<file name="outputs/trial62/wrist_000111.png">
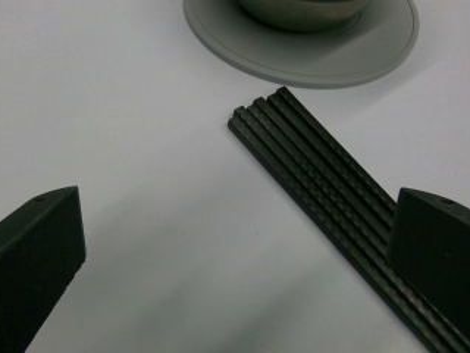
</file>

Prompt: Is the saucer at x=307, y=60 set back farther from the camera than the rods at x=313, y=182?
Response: yes

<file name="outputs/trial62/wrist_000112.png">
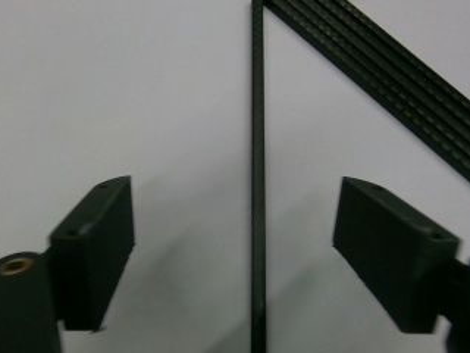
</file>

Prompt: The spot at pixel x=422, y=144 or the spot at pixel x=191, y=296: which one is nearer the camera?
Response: the spot at pixel x=191, y=296

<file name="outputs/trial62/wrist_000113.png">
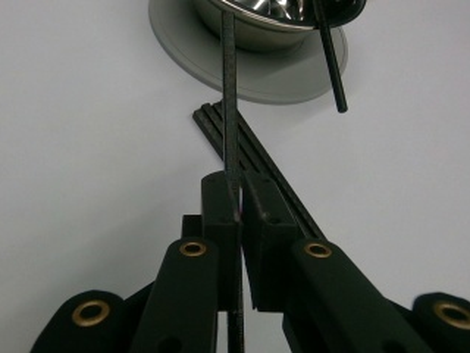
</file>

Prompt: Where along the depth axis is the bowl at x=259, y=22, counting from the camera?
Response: 18.1 cm

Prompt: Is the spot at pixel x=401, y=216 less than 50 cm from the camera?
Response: yes

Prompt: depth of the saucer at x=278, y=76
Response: 22.6 cm

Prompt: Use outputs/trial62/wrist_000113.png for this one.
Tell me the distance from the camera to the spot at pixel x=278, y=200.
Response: 9.0 cm

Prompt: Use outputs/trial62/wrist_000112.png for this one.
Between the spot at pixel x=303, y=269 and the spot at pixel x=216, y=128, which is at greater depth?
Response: the spot at pixel x=216, y=128

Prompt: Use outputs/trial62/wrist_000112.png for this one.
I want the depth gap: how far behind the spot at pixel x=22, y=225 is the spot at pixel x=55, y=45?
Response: 3.9 cm

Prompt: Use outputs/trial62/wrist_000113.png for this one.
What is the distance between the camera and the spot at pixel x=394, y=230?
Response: 20.1 cm

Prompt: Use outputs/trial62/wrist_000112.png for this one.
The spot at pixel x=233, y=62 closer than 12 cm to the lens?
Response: no

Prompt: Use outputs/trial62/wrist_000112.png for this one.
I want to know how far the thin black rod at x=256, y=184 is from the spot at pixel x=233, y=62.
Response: 6.5 cm

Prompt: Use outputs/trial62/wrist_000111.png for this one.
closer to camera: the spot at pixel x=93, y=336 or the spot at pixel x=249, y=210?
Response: the spot at pixel x=93, y=336

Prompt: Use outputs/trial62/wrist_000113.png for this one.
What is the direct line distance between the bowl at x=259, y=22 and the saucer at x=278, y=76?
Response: 5.1 cm

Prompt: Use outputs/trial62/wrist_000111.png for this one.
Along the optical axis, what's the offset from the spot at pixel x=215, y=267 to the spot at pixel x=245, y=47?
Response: 5.9 cm

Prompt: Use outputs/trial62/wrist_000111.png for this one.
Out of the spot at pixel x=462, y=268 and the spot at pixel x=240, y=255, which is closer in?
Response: the spot at pixel x=462, y=268

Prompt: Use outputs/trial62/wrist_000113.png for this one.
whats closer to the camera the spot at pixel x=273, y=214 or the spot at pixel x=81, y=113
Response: the spot at pixel x=273, y=214

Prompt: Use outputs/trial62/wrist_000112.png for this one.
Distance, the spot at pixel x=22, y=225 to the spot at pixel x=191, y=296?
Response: 7.2 cm

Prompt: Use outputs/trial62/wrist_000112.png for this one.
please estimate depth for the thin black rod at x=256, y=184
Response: 12.9 cm

